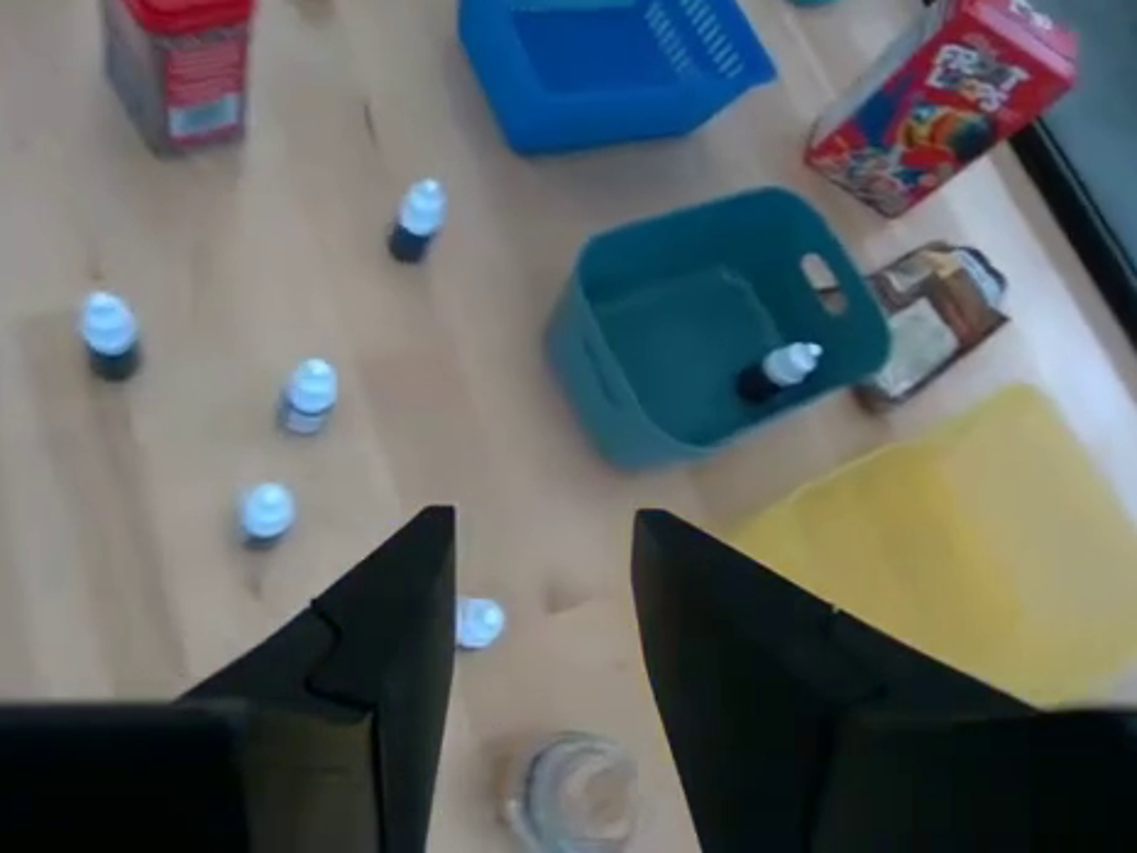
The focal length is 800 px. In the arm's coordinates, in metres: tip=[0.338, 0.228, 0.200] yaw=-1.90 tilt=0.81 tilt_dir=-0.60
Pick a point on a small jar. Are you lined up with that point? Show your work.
Small jar: pixel (578, 793)
Going straight down, the gripper lands at: (352, 677)
Offset right in the picture: about 0.067 m
Offset up in the picture: about -0.038 m
Picture right, in the arm's axes = (cos(yaw), sin(yaw)) = (cos(-1.90), sin(-1.90)) = (-0.323, -0.946)
Picture up, in the arm's axes = (-sin(yaw), cos(yaw)) = (0.946, -0.323)
Move = offset right * picture right + offset up * picture up = 0.067 * (-0.323, -0.946) + (-0.038) * (0.946, -0.323) = (-0.058, -0.051) m
Goal = tip + move = (0.338, 0.228) + (-0.058, -0.051) = (0.280, 0.177) m
Distance to move = sqrt((-0.058)^2 + (-0.051)^2) = 0.077 m
Lined up (within 0.02 m)? 0.077 >= 0.02, so no
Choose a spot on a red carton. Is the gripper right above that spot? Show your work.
Red carton: pixel (935, 94)
Going straight down, the gripper lands at: (352, 677)
Offset right in the picture: about 0.288 m
Offset up in the picture: about 0.302 m
Picture right, in the arm's axes = (cos(yaw), sin(yaw)) = (cos(-1.90), sin(-1.90)) = (-0.323, -0.946)
Picture up, in the arm's axes = (-sin(yaw), cos(yaw)) = (0.946, -0.323)
Move = offset right * picture right + offset up * picture up = 0.288 * (-0.323, -0.946) + 0.302 * (0.946, -0.323) = (0.193, -0.370) m
Goal = tip + move = (0.338, 0.228) + (0.193, -0.370) = (0.531, -0.142) m
Distance to move = sqrt(0.193^2 + (-0.370)^2) = 0.417 m
Lined up (within 0.02 m)? 0.417 >= 0.02, so no
